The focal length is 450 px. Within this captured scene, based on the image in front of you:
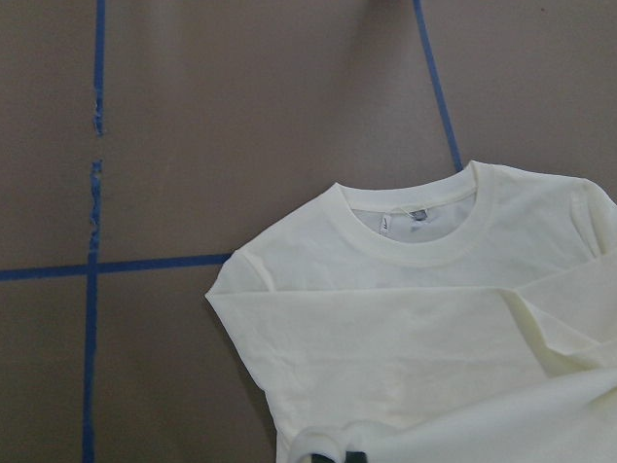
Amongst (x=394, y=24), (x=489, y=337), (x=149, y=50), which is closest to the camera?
(x=489, y=337)

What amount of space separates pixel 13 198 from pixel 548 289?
503 mm

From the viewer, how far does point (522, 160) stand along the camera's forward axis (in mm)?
493

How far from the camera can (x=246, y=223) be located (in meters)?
0.430

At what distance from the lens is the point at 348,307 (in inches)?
15.77

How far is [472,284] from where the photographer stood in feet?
1.392

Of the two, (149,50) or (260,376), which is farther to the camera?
(149,50)

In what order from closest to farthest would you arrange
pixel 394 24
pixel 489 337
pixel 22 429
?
pixel 22 429
pixel 489 337
pixel 394 24

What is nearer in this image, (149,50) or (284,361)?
(284,361)

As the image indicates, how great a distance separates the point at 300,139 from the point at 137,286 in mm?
214

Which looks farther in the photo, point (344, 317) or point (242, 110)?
point (242, 110)

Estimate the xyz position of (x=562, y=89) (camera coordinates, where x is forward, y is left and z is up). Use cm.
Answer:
(53.0, -29.7, 16.7)

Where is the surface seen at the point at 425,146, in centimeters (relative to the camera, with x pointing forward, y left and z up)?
(48.3, -12.5, 9.1)

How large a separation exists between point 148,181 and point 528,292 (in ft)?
1.232

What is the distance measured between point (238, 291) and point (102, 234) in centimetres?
13.4

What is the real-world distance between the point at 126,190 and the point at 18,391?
0.190m

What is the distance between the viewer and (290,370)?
1.259 feet

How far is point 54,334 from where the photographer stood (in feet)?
1.241

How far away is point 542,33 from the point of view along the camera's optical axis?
557 mm

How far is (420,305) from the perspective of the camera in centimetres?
40.9

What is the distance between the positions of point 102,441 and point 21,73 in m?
0.361

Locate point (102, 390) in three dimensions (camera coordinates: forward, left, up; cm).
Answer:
(36.9, 16.9, -13.0)

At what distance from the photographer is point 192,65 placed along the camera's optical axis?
48.1 cm
